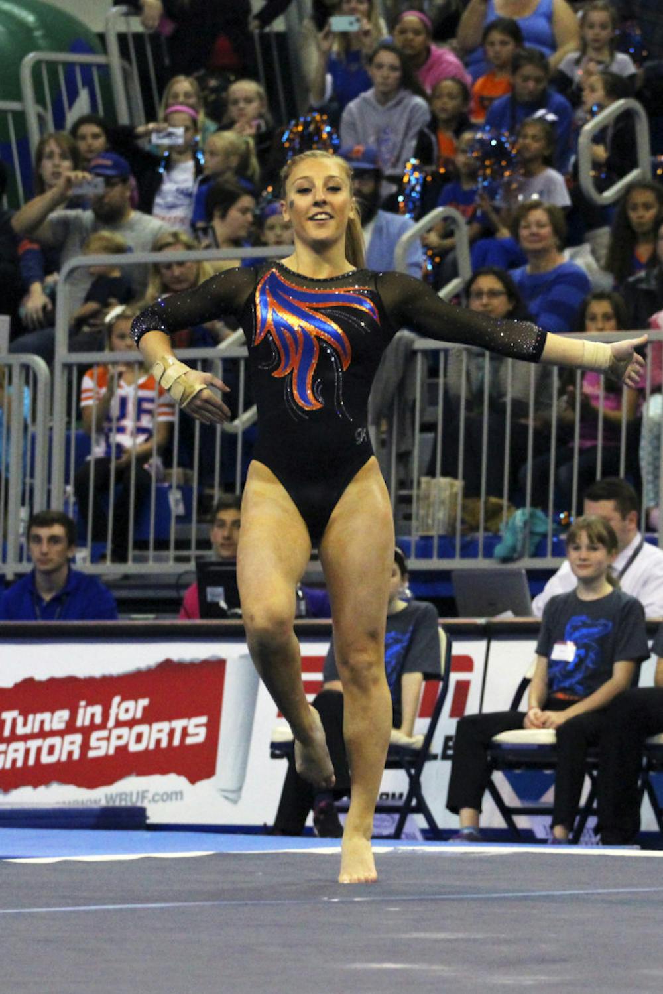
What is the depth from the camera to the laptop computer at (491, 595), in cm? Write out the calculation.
Edges: (453, 593), (529, 591)
Real size parallel to the image plane ≈ 36.4 cm
Apparent size = sqrt((529 - 453)^2 + (593 - 591)^2) = 76 px
Focal length ≈ 3710 px
Depth = focal length * real size / apparent size = 3710 * 36.4 / 76 = 1776.9 cm
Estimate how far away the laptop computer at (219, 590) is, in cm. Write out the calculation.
Edges: (218, 561), (218, 619)
Real size parallel to the image plane ≈ 27.5 cm
Apparent size = 619 - 561 = 58 px
Depth = focal length * real size / apparent size = 3710 * 27.5 / 58 = 1759.1 cm
